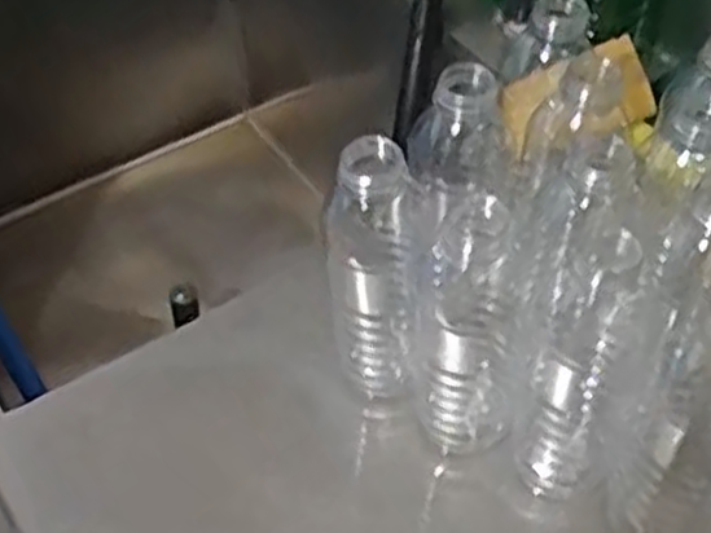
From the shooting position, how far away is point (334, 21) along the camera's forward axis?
1.167 metres

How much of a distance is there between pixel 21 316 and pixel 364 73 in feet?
1.745

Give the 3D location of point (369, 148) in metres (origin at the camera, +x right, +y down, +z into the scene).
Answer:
(0.007, -0.055, 0.467)

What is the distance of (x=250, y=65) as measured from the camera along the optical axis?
3.986 ft

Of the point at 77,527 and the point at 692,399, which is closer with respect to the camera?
the point at 692,399

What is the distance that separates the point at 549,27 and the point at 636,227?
0.120 m

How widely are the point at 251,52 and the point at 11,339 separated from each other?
48.4 centimetres

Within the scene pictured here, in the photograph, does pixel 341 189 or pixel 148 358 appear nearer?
pixel 341 189

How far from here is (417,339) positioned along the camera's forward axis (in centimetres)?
54.4

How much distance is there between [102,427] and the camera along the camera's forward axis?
1.776 ft

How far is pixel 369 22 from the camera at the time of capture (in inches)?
46.59

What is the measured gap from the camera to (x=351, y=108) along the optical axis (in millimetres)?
1317

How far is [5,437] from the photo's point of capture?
0.547m

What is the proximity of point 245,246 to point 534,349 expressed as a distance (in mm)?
709

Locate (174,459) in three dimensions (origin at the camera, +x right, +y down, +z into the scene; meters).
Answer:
(-0.095, 0.102, 0.528)

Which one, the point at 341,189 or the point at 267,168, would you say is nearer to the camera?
the point at 341,189

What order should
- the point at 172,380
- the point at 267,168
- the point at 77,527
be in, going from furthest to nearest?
the point at 267,168, the point at 172,380, the point at 77,527

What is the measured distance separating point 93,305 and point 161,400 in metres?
0.724

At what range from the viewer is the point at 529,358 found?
0.550 m

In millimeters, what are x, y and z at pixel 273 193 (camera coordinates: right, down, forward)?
(-98, -88, 1208)

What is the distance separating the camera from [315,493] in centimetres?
53.2

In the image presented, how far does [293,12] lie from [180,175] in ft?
0.763

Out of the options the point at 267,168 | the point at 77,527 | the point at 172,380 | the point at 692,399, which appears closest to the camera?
the point at 692,399
